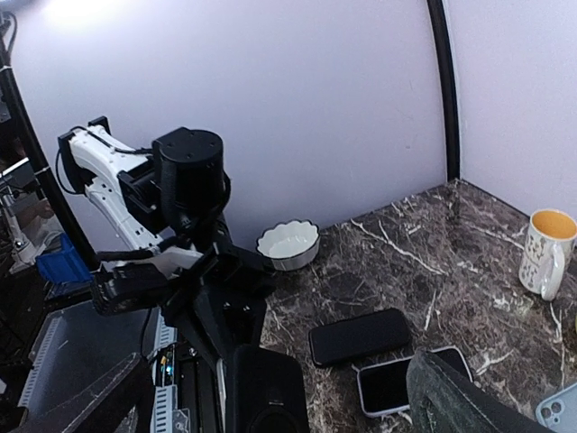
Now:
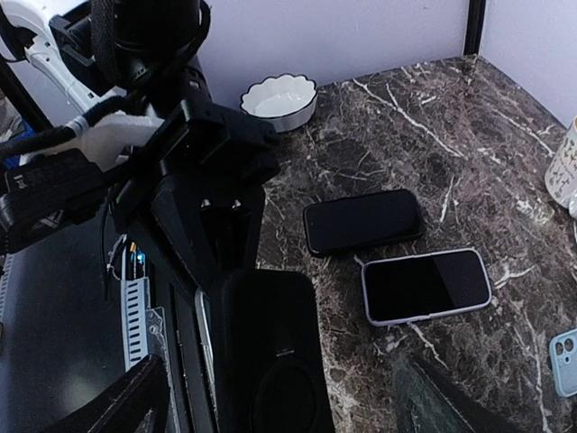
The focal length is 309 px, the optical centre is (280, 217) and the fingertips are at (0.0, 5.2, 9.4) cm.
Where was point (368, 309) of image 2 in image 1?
[363, 404]
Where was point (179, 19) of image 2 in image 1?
[213, 189]
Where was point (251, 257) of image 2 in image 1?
[256, 341]
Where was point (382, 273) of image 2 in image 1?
[375, 375]
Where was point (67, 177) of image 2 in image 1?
[148, 277]
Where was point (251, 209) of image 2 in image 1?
[256, 312]
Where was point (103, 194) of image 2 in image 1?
[164, 293]
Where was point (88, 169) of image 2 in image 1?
[159, 275]
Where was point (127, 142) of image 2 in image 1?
[179, 265]
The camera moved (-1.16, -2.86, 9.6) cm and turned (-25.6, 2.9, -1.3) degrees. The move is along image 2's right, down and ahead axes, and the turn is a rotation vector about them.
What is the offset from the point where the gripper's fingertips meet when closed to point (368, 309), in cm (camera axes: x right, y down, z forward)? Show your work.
Same point in image 1: (363, 404)
Lens distortion: too large to triangulate
Estimated depth ≈ 31.4 cm
Right of the camera ≈ 9.5 cm
Down from the camera ≈ 10.0 cm
From the fingertips = (right, down, depth) - fingertips = (9.5, 10.0, 31.4) - (0.0, 5.2, 9.4) = (9.5, 4.8, 22.0) cm
Would the fingertips close on that exact spot? no
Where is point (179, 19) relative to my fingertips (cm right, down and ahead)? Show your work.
Same point in image 1: (213, 189)
Lens distortion: too large to triangulate
Estimated depth ≈ 13.9 cm
Right of the camera ≈ -5.5 cm
Down from the camera ≈ -10.8 cm
From the fingertips = (right, down, depth) - fingertips = (-5.5, -10.8, 13.9) - (0.0, 5.2, 9.4) = (-5.5, -16.0, 4.5) cm
Would the fingertips close on that exact spot? no
